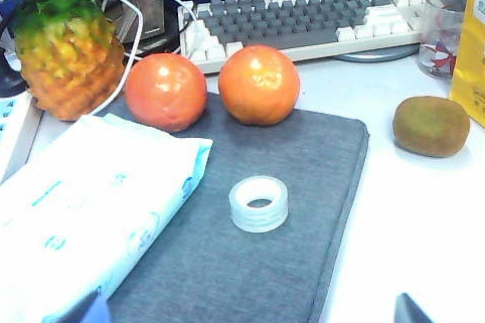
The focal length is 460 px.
Prompt: Trimming the picture from its left side, which would disappear sooner: the tape roll located at (259, 203) or the kiwifruit located at (432, 126)?
Response: The tape roll.

Prompt: If the photo were read like a map with north at the top, which of the kiwifruit located at (432, 126) or the tape roll located at (259, 203) would be further north?
Response: The kiwifruit.

Prompt: Seen from in front of a backlit sign showing this photo, does the kiwifruit located at (432, 126) appear to the left or right of the tape roll located at (259, 203)?
Response: Right.

